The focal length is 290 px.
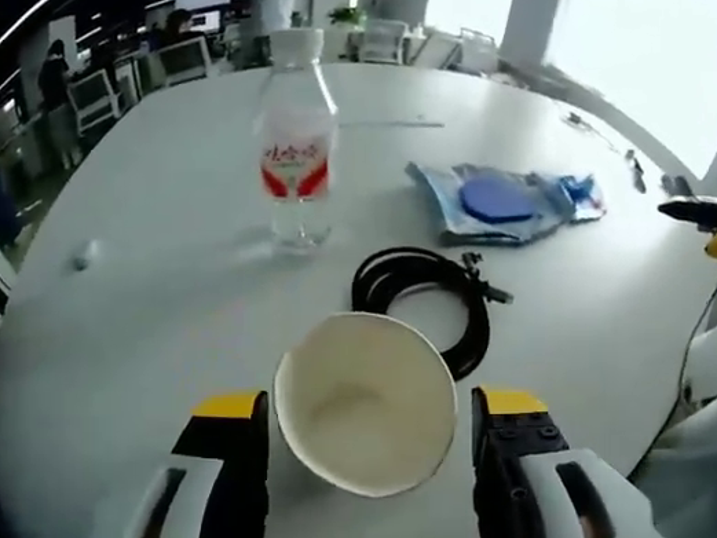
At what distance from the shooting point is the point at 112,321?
0.184 meters

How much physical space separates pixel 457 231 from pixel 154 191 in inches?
14.34

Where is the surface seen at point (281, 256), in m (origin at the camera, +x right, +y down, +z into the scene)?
(-0.066, -0.011, 0.246)

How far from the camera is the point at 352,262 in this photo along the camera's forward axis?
249mm

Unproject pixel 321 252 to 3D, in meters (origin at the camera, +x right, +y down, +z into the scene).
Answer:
(-0.032, -0.014, 0.252)

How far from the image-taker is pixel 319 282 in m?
0.232

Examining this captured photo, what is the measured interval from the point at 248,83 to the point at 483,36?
209.0cm

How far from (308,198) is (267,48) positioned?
108.53 inches

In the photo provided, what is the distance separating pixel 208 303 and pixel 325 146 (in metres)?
0.148

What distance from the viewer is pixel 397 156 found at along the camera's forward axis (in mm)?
378

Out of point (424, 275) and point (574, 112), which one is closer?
point (424, 275)

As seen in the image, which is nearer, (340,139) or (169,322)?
(169,322)

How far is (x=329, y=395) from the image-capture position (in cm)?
10.7

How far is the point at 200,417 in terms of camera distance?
81mm

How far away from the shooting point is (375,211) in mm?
295

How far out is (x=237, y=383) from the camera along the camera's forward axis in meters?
0.173

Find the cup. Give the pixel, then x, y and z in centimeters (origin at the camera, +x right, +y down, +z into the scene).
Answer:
(365, 402), at (0.3, 5.3, 10.8)

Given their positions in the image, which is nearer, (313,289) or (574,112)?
(313,289)
